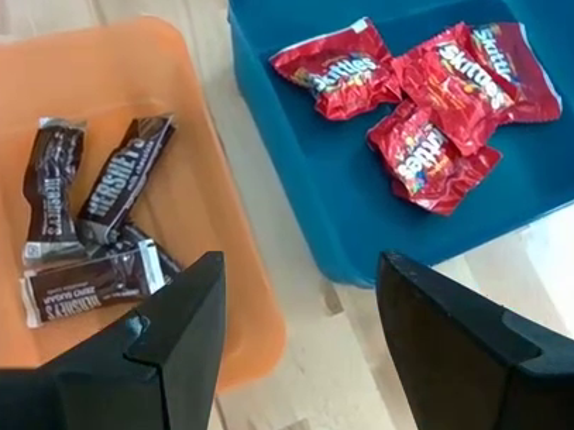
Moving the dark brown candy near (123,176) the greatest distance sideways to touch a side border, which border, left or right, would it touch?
right

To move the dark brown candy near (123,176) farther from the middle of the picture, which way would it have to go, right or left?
left

